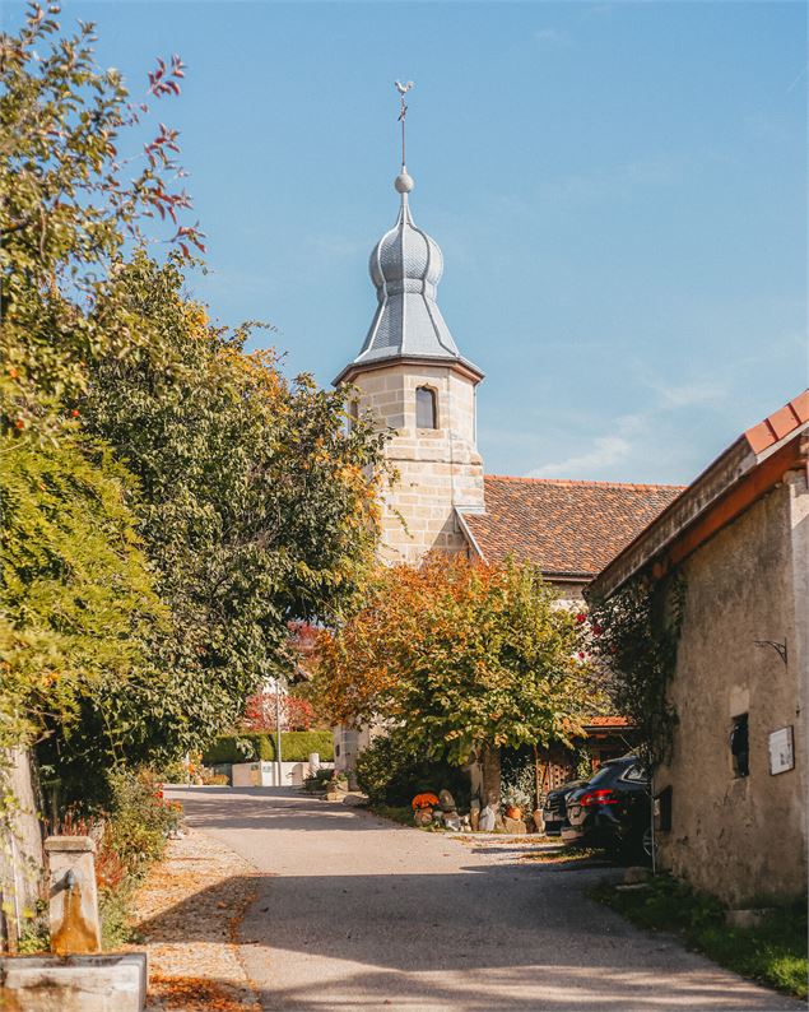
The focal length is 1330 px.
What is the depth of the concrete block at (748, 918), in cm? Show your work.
Edge pixels: (726, 919), (769, 918)
Real size ≈ 36.9 cm
Size in the image = sqrt((769 - 726)^2 + (919 - 918)^2) = 43 px
Distance from the camera = focal length * real size / size in the image = 1330 * 36.9 / 43 = 1141.3 cm
